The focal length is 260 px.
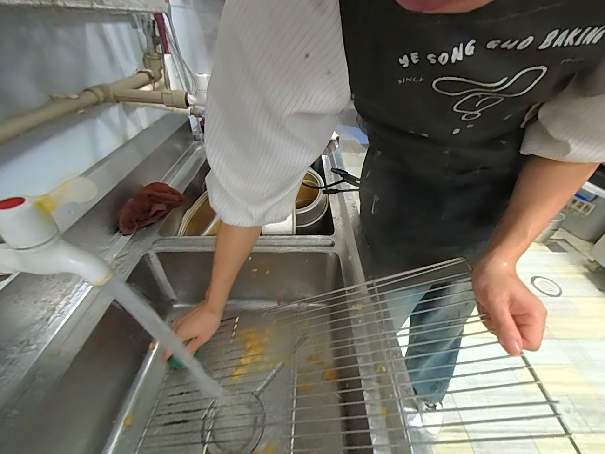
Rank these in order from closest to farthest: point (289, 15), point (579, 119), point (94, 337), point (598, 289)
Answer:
point (289, 15) → point (579, 119) → point (94, 337) → point (598, 289)

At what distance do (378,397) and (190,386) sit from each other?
1.156 feet

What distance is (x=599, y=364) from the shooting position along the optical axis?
116.0 centimetres

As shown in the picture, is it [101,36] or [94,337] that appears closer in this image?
[94,337]

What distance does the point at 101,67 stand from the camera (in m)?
0.590

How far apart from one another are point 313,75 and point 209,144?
165 mm

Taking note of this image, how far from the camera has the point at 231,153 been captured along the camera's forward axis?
33.8cm

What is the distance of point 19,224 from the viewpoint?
17.5 cm

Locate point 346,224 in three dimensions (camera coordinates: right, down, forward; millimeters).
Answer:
(104, -6, 633)

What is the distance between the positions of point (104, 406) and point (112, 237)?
31.9cm

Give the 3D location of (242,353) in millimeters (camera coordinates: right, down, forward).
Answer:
(-131, 275, 576)

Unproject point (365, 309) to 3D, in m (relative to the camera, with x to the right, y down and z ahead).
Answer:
(0.106, 0.139, 0.444)

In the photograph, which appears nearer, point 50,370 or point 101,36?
point 50,370

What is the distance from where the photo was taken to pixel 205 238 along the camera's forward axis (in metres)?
0.583

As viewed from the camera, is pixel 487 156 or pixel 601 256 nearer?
pixel 487 156

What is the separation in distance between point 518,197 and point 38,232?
0.533 m

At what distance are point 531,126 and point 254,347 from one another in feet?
2.067

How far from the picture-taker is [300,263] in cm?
59.6

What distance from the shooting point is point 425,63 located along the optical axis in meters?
0.223

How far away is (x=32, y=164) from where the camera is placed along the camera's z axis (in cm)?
44.9

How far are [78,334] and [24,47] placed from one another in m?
0.474

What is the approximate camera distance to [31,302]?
405 millimetres

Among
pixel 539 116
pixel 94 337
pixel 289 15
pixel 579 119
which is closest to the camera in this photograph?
pixel 289 15
